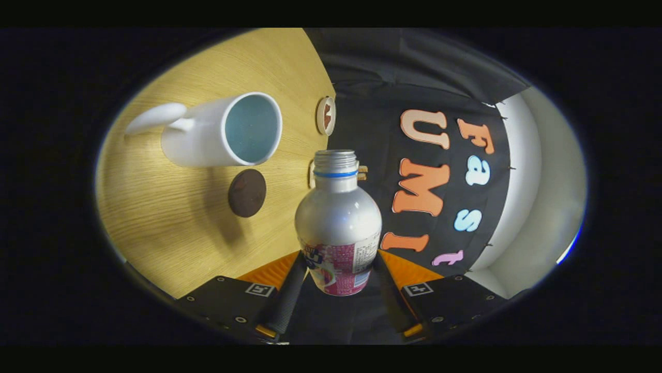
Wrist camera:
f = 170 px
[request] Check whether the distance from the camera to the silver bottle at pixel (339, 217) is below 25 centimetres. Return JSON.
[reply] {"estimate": true}
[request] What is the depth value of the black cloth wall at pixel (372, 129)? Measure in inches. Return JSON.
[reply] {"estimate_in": 31.1}
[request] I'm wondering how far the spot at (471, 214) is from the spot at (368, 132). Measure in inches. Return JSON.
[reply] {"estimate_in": 32.6}
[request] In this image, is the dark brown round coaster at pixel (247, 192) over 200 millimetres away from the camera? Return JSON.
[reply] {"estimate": true}
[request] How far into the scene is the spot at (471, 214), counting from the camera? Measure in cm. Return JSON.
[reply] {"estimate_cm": 73.9}
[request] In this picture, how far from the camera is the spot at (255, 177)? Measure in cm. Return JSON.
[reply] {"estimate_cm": 27.5}
